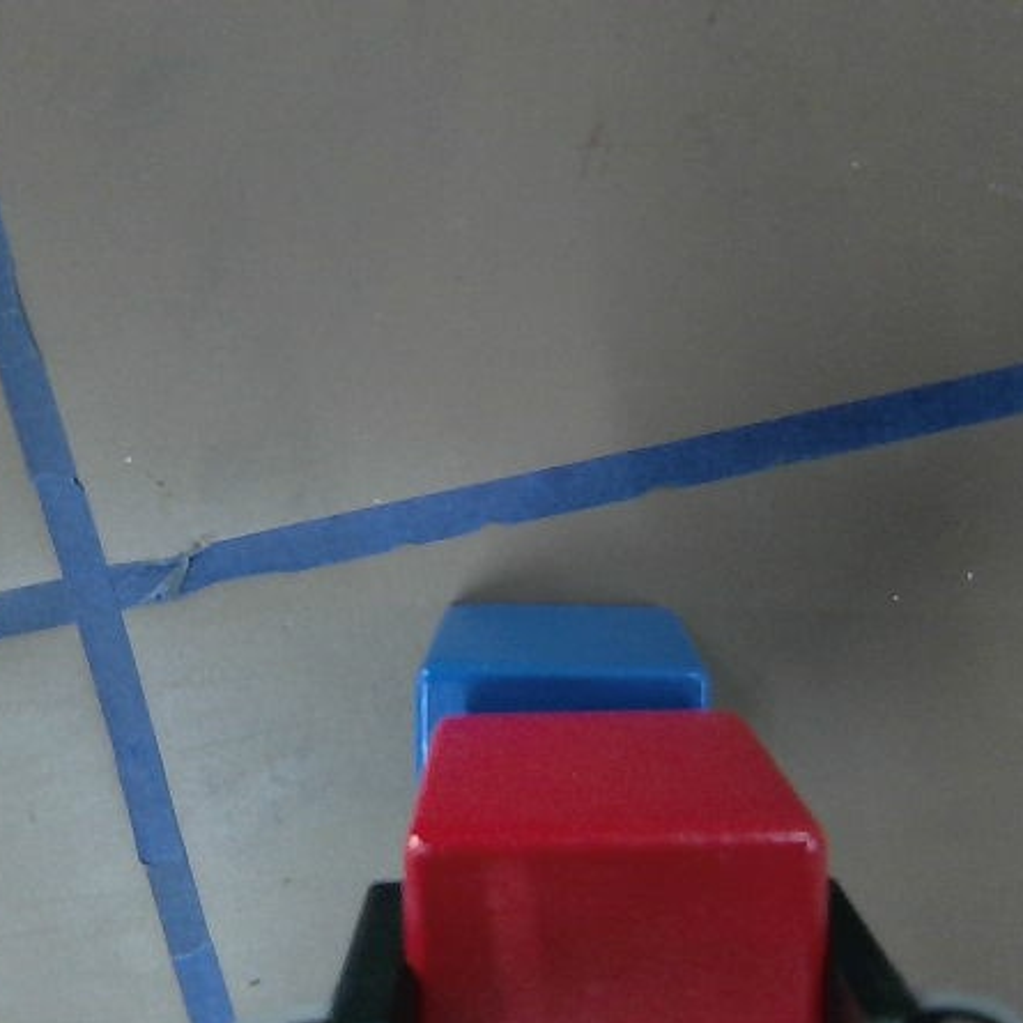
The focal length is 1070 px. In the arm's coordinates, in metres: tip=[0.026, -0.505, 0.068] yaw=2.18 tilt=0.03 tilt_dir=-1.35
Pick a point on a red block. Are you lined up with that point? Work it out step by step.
Red block: pixel (617, 883)
Where the gripper would land: (600, 936)
Error right in the image ≈ 0.001 m
Error up in the image ≈ 0.021 m
Image right, in the arm's axes = (cos(yaw), sin(yaw)) = (cos(2.18), sin(2.18)) = (-0.572, 0.820)
Image up, in the arm's axes = (-sin(yaw), cos(yaw)) = (-0.820, -0.572)
Move = error right × image right + error up × image up = 0.001 × (-0.572, 0.820) + 0.021 × (-0.820, -0.572) = (-0.018, -0.011) m
Goal = tip + move = (0.026, -0.505) + (-0.018, -0.011) = (0.008, -0.516) m
Distance to move = √((-0.018)² + (-0.011)²) = 0.021 m
Lined up (within 0.02 m)? 0.021 ≥ 0.02, so no
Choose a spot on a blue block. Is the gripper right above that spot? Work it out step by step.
Blue block: pixel (500, 656)
Where the gripper would land: (600, 936)
Error right in the image ≈ -0.016 m
Error up in the image ≈ 0.037 m
Image right, in the arm's axes = (cos(yaw), sin(yaw)) = (cos(2.18), sin(2.18)) = (-0.572, 0.820)
Image up, in the arm's axes = (-sin(yaw), cos(yaw)) = (-0.820, -0.572)
Move = error right × image right + error up × image up = -0.016 × (-0.572, 0.820) + 0.037 × (-0.820, -0.572) = (-0.021, -0.034) m
Goal = tip + move = (0.026, -0.505) + (-0.021, -0.034) = (0.005, -0.539) m
Distance to move = √((-0.021)² + (-0.034)²) = 0.040 m
Lined up (within 0.02 m)? 0.040 ≥ 0.02, so no
